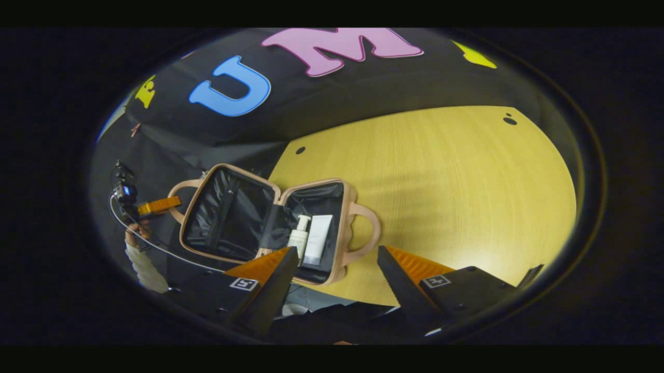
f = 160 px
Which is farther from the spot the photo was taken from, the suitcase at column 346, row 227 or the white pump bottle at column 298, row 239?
the white pump bottle
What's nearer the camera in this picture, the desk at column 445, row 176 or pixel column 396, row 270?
pixel column 396, row 270
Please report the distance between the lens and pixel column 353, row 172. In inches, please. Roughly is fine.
about 18 in
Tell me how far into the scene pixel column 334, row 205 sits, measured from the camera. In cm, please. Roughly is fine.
about 40 cm
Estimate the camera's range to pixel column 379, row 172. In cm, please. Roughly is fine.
about 41 cm
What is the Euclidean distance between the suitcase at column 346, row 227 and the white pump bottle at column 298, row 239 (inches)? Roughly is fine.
about 6 in
